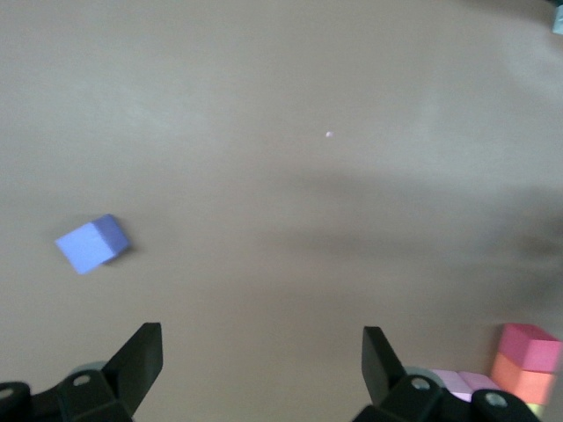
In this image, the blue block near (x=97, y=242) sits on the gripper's left.
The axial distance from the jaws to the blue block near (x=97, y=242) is 0.322 m.
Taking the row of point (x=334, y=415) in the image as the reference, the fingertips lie above it.
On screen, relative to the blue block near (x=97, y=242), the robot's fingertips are lower.
